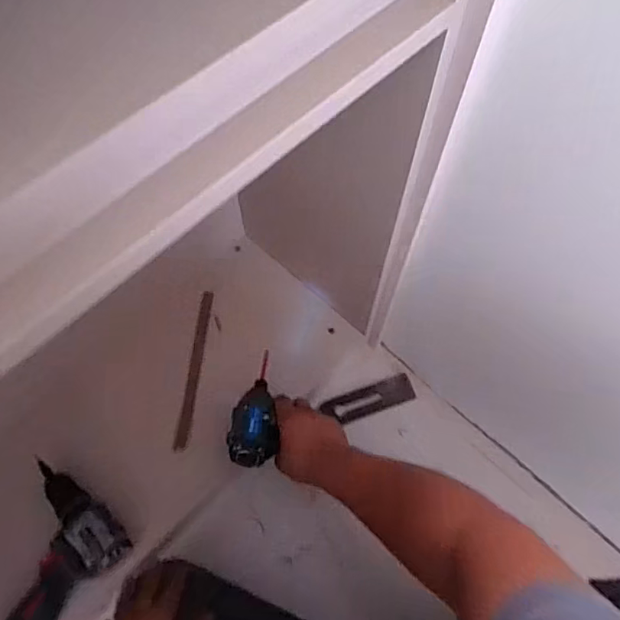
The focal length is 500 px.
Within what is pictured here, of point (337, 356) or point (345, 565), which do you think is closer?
point (345, 565)

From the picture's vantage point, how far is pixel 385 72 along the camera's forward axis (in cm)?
33.6

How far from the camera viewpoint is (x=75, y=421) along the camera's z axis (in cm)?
78.7

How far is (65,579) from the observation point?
69.5 centimetres

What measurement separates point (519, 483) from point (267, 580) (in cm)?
43.1

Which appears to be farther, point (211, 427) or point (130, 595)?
point (211, 427)

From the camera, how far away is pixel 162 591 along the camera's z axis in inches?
24.67

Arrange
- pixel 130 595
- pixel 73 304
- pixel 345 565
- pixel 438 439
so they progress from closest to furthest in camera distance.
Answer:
pixel 73 304, pixel 130 595, pixel 345 565, pixel 438 439

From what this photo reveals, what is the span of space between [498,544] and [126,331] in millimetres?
667

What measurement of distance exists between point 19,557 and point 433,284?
0.797m

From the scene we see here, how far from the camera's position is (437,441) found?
864 millimetres

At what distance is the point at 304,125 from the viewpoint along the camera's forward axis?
30.7cm

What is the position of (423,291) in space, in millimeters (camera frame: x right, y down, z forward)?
(185, -30, 826)

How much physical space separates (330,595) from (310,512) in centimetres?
11.8

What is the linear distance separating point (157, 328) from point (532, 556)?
0.668m

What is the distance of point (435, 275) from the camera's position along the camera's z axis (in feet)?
2.606

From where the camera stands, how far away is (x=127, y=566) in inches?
28.80

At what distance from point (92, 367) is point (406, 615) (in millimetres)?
603

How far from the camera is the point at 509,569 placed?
38.5cm

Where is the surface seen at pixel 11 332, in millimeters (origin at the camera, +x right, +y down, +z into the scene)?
(-146, 11, 244)

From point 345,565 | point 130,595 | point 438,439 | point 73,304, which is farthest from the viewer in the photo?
point 438,439

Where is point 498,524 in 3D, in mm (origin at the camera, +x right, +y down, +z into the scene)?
(150, 171, 409)

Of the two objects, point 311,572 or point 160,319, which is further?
point 160,319
